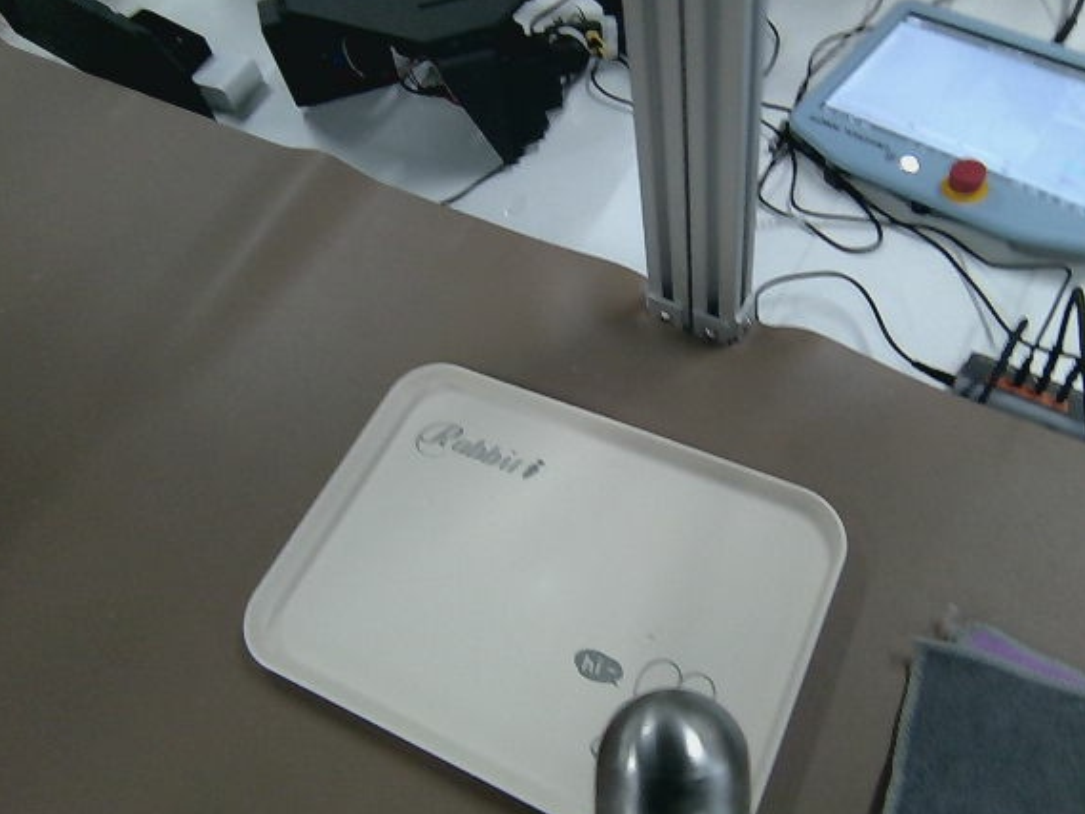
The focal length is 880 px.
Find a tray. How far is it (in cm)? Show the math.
Position in the image: (511, 563)
Edges: (302, 521), (794, 696)
Size in the image = sqrt((794 - 302)^2 + (696 - 521)^2) = 522 px
Real size: about 31.1 cm
Depth = focal length * real size / size in the image = 880 * 31.1 / 522 = 52.4 cm
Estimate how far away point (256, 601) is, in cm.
52.4
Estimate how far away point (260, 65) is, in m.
0.980
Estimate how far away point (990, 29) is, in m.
0.830
